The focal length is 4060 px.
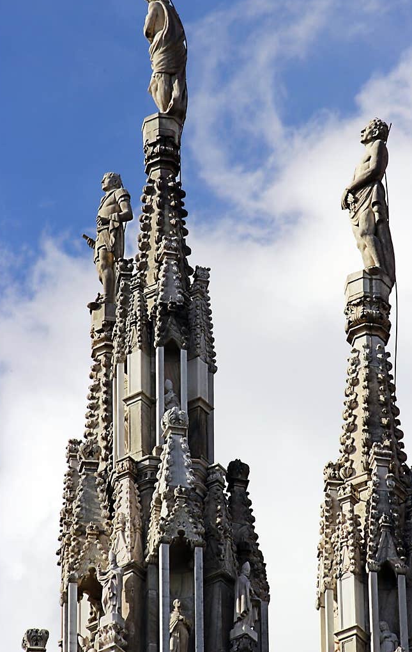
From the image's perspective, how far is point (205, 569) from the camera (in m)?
61.0

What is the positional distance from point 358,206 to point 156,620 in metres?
9.79

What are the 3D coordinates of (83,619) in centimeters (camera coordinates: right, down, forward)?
(-192, 460, 6359)

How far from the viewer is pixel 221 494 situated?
61.9 meters

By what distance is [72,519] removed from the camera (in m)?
62.7

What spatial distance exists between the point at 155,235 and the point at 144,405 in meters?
3.50

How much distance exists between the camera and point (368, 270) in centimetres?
6582

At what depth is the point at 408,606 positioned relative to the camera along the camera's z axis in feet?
203

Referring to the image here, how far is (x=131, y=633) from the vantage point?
2352 inches

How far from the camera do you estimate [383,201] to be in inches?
2621

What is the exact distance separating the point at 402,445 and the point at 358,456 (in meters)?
0.97

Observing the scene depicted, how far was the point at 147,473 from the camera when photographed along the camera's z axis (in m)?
61.5

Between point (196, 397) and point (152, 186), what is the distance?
14.4 feet

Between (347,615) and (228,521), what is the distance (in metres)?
2.34

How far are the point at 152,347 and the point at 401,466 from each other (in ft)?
14.1

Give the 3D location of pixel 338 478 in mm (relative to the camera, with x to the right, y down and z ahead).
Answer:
(2078, 2377, 63418)

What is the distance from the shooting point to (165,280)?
63.6 m

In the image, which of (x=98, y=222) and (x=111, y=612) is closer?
(x=111, y=612)

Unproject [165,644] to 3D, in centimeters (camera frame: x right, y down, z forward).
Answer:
(-60, 464, 5912)
